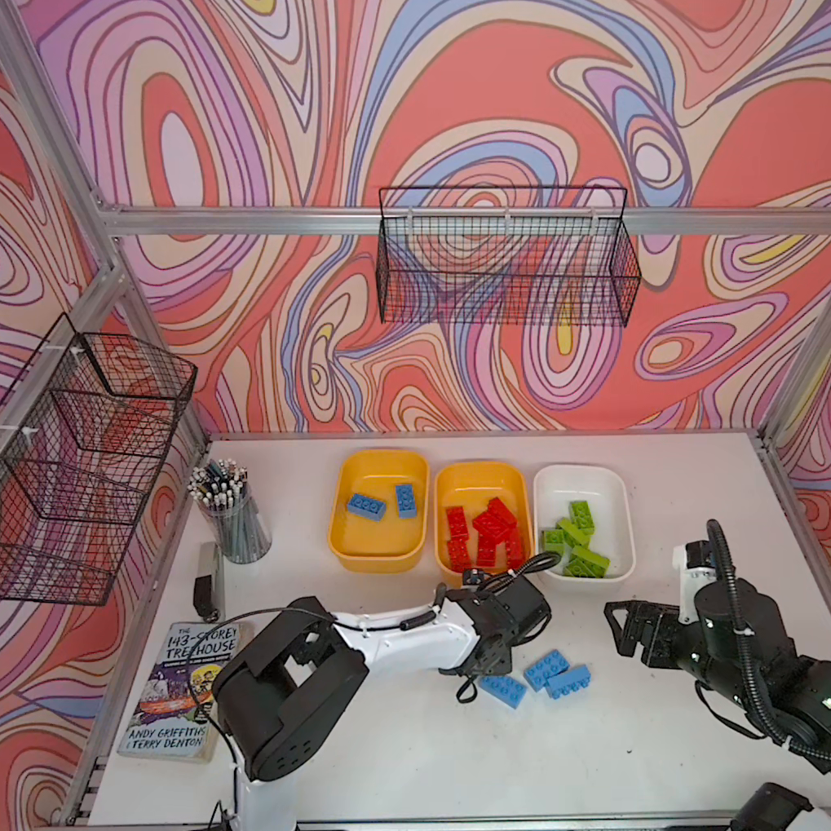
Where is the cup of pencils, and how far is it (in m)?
(220, 489), 0.915 m
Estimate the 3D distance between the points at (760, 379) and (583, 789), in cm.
86.1
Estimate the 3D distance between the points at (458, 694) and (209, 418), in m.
0.821
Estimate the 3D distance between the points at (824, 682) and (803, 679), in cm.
1.8
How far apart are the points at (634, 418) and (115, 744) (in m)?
1.083
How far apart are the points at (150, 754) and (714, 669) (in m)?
0.731
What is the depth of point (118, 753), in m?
0.825
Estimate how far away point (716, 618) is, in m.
0.548
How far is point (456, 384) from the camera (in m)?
1.205
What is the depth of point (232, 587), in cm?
101.1
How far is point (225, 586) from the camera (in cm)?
101.5
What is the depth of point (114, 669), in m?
0.967
